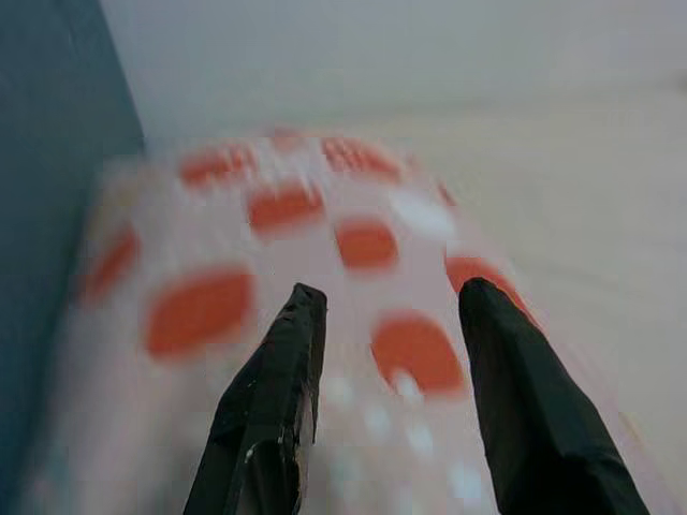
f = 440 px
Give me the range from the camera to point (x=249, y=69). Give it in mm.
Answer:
786 mm
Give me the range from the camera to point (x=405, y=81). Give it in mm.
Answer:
855 mm
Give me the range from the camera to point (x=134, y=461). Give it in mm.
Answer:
167 mm
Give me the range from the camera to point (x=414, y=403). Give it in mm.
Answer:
179 mm
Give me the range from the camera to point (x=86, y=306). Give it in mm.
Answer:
268 mm
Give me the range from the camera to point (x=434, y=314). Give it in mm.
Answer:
220 mm
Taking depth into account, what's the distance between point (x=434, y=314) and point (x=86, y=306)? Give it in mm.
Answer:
210 mm
